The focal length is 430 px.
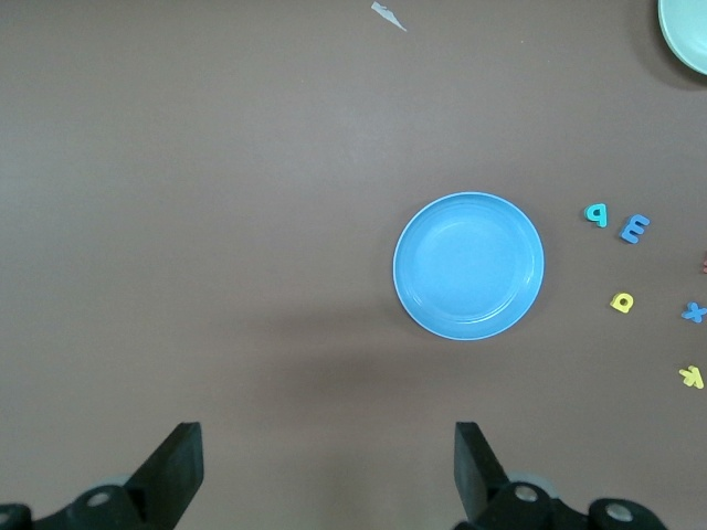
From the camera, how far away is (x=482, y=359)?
0.60 metres

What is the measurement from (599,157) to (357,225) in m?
0.33

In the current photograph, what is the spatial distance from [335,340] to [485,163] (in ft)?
1.03

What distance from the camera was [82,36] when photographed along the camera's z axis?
54.9cm

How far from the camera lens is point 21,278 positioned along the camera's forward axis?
596 mm

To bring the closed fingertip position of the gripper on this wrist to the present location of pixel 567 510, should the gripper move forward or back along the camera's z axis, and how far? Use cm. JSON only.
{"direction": "back", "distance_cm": 5.8}

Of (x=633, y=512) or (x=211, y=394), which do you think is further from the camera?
(x=211, y=394)

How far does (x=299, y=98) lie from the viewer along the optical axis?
1.821 feet

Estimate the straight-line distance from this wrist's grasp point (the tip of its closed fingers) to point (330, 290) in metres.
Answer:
0.43

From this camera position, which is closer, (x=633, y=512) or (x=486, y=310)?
(x=633, y=512)

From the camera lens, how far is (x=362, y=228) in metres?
0.58

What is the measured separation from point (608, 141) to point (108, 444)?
81.9 centimetres

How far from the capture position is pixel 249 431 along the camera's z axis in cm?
62.3

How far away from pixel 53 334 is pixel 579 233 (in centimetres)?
74.7

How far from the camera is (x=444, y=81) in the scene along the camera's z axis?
0.55 metres

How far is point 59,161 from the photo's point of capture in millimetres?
573

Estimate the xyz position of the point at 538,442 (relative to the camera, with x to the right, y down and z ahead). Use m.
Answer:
(0.263, 0.250, 0.616)

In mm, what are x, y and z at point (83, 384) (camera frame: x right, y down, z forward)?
(-397, 167, 616)

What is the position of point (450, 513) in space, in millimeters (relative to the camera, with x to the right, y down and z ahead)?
(139, 365, 635)

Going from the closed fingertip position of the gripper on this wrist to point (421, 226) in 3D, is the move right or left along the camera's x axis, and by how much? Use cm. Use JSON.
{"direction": "right", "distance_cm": 9.5}

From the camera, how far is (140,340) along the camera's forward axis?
1.987 ft

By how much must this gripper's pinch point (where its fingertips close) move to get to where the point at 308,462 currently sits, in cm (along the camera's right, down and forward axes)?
(-6.1, 22.1, 46.4)

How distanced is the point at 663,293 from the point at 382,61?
1.613ft

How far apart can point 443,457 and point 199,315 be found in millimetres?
407
